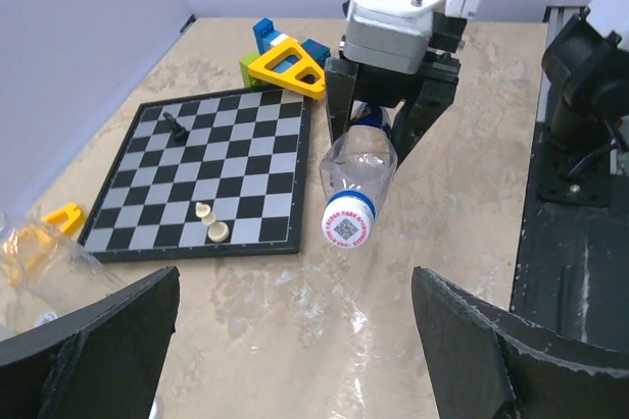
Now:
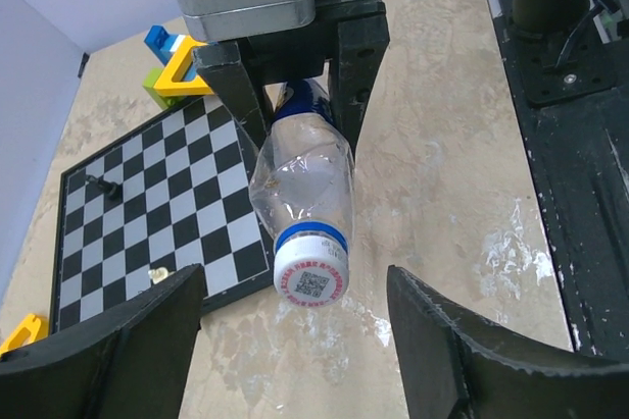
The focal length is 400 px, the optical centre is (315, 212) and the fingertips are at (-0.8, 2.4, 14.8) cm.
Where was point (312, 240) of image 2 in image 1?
[357, 202]
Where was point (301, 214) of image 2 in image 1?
[352, 187]
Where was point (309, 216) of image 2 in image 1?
[357, 189]
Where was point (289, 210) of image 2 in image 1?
[344, 182]
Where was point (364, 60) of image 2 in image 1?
[431, 108]
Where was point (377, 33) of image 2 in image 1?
[447, 95]
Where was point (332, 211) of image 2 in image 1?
[373, 194]
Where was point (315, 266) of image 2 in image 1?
[354, 217]
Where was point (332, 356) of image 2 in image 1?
[310, 325]
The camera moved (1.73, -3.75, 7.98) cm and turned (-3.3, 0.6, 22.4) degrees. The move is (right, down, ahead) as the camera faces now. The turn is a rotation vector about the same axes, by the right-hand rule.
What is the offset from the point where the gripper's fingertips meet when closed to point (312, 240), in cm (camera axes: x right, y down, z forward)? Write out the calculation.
Match in image 1: (357, 202)
Lens distortion: small
Without the rotation = (357, 202) rotated by (3.3, -0.6, -22.4) degrees = (342, 165)
Disparity in y = 165 - 240 = -75 px
Pixels from centre = 165 - 212 = -47 px
Depth = (focal length * move down - pixels from centre * move ahead) / disparity = (400 * (-3.75) - (-47) * 7.98) / (-75) = (-1500 - (-375.06)) / (-75) = -1124.94 / (-75) = 15.0 cm
Right of the camera = (x - centre x) * depth / focal length = (312 - 315) * 15.0 / 400 = -0.1 cm
Down from the camera = (y - centre y) * depth / focal length = (240 - 212) * 15.0 / 400 = 1.1 cm
Offset = (right, down, depth) - fingertips = (-0.1, 1.1, 15.0) - (-0.8, 2.4, 14.8) = (0.7, -1.3, 0.2) cm
Between the fingers? maybe
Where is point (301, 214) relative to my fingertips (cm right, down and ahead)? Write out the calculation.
Match in image 1: (352, 187)
Lens distortion: small
Without the rotation = (352, 187) rotated by (3.3, -0.6, -22.4) degrees = (331, 153)
Disparity in y = 153 - 214 = -61 px
Pixels from centre = 153 - 212 = -59 px
Depth = (focal length * move down - pixels from centre * move ahead) / disparity = (400 * (-3.75) - (-59) * 7.98) / (-61) = (-1500 - (-470.82)) / (-61) = -1029.18 / (-61) = 16.9 cm
Right of the camera = (x - centre x) * depth / focal length = (301 - 315) * 16.9 / 400 = -0.6 cm
Down from the camera = (y - centre y) * depth / focal length = (214 - 212) * 16.9 / 400 = 0.1 cm
Offset = (right, down, depth) - fingertips = (-0.6, 0.1, 16.9) - (-0.8, 2.4, 14.8) = (0.2, -2.3, 2.1) cm
Between the fingers? no
